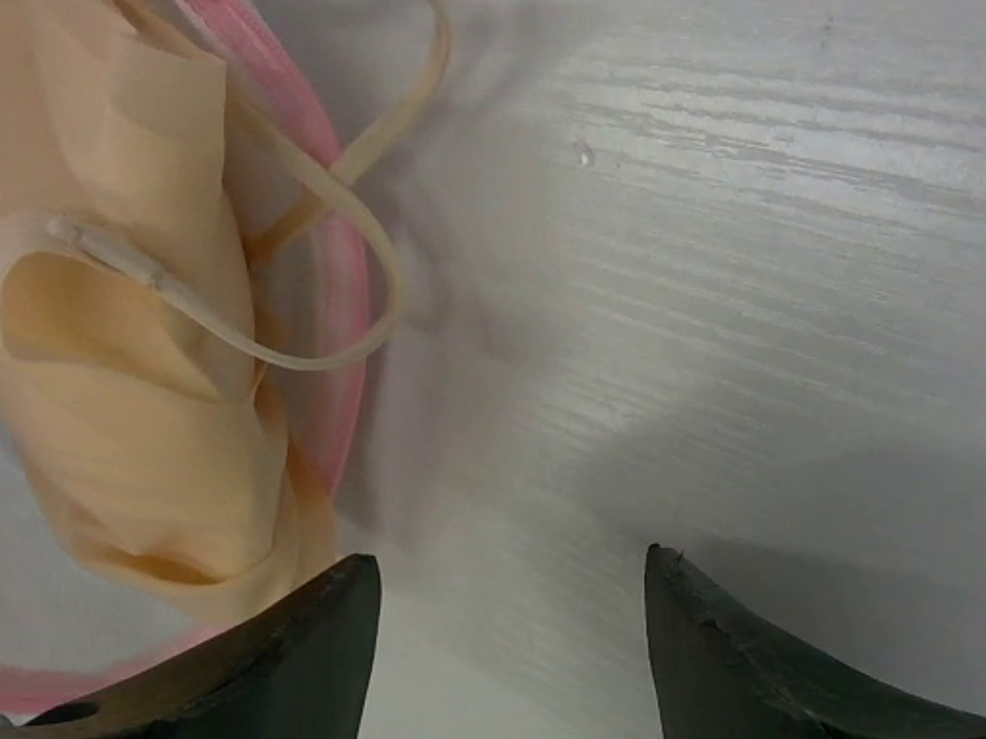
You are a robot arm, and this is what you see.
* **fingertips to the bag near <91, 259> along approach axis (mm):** 25
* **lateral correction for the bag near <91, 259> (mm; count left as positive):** 68
